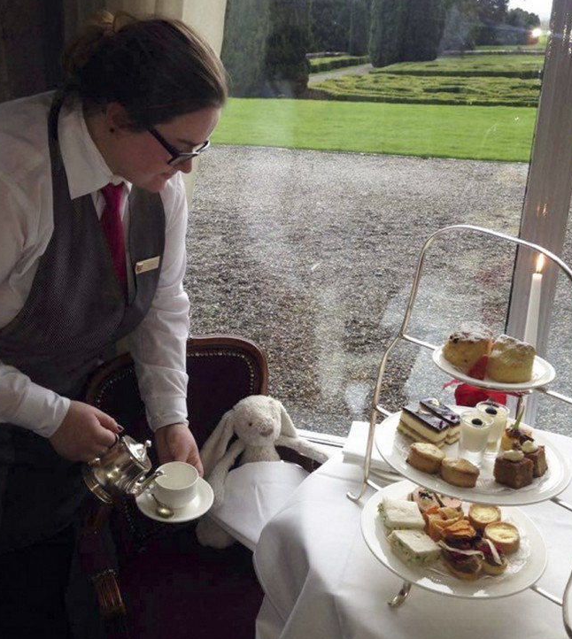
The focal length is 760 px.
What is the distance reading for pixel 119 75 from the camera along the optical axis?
1.22m

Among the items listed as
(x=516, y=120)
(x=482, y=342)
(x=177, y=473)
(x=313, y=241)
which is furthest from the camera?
(x=313, y=241)

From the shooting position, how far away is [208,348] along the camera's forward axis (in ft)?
5.75

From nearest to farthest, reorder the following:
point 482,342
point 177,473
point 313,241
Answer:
point 482,342 → point 177,473 → point 313,241

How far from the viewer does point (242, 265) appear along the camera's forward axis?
2141 millimetres

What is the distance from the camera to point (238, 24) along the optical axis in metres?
1.87

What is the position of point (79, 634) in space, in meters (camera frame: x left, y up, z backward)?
(0.43, -0.65, -1.57)

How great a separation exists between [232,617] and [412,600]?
48cm

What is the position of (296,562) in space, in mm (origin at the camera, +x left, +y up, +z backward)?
(-17, -405, -1263)

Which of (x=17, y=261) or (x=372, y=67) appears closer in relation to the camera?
(x=17, y=261)

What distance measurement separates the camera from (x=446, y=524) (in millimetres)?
1188

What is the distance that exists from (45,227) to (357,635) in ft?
2.71

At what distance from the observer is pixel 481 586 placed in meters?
1.11

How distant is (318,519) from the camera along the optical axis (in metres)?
1.30

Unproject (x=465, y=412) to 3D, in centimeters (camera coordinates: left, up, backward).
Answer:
(-29, -15, -123)

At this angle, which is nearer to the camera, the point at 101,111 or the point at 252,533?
the point at 101,111

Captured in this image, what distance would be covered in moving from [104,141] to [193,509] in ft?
2.20

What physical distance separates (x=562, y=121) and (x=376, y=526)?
3.32 feet

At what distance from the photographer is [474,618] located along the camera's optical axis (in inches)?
43.9

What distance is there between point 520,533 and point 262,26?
1.33 metres

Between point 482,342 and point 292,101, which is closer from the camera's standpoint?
point 482,342

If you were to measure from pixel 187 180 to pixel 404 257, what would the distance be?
24.3 inches

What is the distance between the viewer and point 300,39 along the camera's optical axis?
1.88 metres
